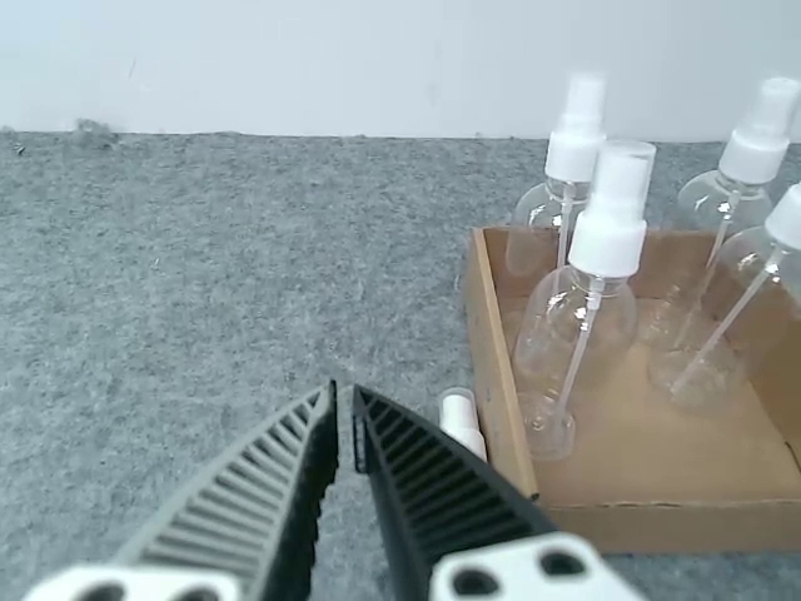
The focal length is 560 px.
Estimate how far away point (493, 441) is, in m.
0.262
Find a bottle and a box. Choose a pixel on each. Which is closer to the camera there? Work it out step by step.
Bottle: at (580, 319), depth ~ 22.1 cm
Box: at (657, 478), depth ~ 28.8 cm
Depths: 22.1 < 28.8
Closer: bottle
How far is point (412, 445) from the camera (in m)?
0.107
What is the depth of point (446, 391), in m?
0.313
